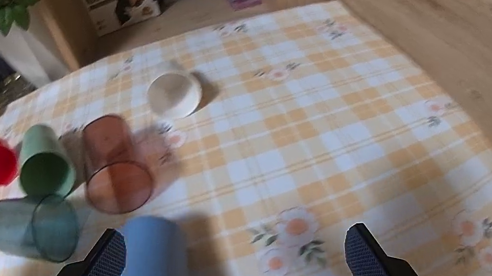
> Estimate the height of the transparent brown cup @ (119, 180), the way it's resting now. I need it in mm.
67
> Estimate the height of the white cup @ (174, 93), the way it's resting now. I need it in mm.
60
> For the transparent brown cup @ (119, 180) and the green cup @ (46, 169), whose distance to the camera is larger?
green cup
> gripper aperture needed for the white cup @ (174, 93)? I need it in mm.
66
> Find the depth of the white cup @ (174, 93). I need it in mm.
381
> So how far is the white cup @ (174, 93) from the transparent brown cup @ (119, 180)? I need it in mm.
152
